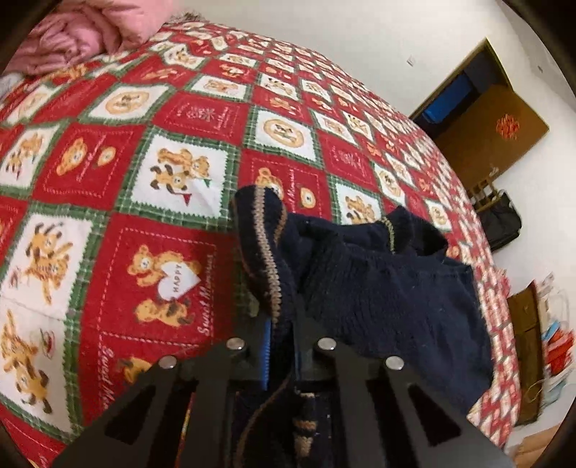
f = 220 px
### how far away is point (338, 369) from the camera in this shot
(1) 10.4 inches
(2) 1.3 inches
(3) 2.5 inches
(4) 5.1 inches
(3) 2.5 inches

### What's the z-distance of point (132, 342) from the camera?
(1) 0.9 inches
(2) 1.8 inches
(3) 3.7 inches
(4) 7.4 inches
(3) 3.7 inches

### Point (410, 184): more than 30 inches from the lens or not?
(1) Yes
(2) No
(2) No

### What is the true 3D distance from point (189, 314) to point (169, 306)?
0.5 inches

